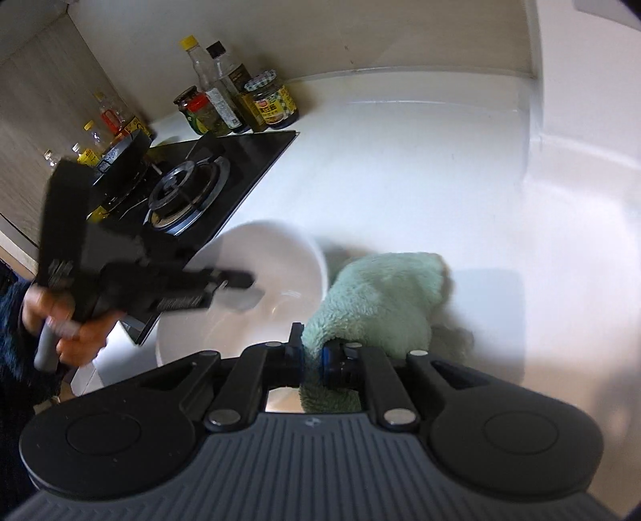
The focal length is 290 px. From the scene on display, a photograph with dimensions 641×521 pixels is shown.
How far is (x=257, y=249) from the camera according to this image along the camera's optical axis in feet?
0.83

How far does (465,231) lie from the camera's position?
23.6 cm

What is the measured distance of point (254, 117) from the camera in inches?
20.15

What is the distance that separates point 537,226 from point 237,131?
549 millimetres

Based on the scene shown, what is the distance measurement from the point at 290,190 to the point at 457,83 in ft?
0.96

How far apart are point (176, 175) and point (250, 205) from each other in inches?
7.24

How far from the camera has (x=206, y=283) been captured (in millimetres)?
225

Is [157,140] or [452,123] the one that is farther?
[157,140]

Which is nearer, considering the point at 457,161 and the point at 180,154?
the point at 457,161

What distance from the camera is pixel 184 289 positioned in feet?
0.67

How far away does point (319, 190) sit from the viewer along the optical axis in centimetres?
34.2

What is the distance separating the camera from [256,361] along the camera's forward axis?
8.3cm

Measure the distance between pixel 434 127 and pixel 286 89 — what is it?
33.1cm

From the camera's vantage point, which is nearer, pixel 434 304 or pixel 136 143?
pixel 434 304

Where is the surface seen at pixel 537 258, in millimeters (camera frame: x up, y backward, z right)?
(0, -192, 181)

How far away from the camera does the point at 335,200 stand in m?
0.32

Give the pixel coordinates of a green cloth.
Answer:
(381, 301)

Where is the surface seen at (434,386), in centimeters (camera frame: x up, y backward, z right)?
(-3.2, -6.7, 3.1)
